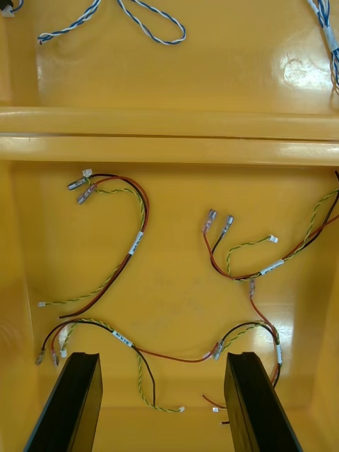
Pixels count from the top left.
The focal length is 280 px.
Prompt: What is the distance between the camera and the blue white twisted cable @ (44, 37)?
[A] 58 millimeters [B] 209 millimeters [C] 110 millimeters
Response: [B] 209 millimeters

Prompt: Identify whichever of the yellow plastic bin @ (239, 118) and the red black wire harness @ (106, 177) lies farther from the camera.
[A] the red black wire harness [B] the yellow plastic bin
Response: [A] the red black wire harness

